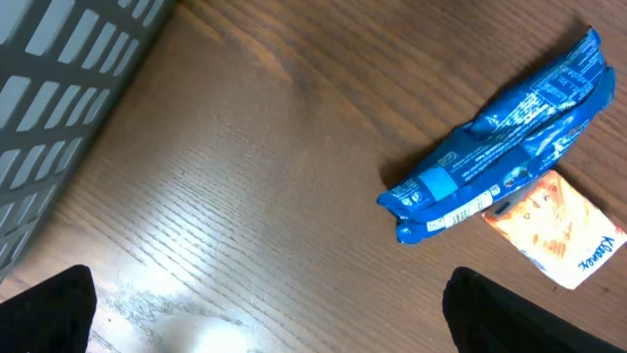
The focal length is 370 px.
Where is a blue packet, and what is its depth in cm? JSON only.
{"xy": [497, 152], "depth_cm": 25.4}
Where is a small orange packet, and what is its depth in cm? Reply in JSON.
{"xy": [550, 220], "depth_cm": 25.1}
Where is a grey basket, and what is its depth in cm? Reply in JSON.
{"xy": [31, 25], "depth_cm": 13.2}
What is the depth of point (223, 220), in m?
0.29
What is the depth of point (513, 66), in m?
0.27
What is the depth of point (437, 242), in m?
0.28
